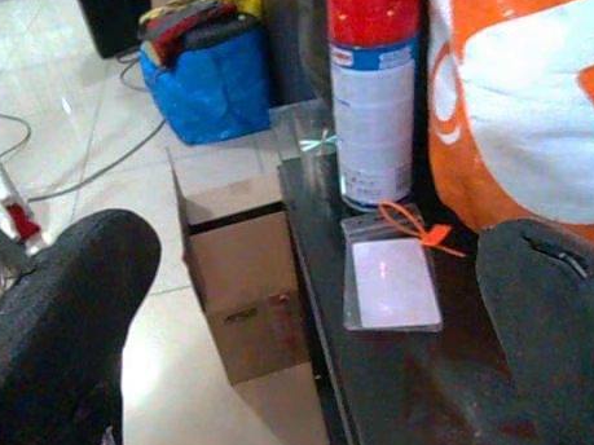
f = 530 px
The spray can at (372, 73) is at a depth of 36.1 cm.
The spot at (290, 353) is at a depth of 96.0 cm.
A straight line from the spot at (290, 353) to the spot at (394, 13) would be 73.8 cm long.
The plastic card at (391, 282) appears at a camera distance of 38.7 cm.
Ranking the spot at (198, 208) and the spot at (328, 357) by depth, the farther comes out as the spot at (198, 208).
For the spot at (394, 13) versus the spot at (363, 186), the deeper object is the spot at (363, 186).
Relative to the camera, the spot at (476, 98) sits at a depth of 28.4 cm.
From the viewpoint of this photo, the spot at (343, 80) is 37.0 cm away.
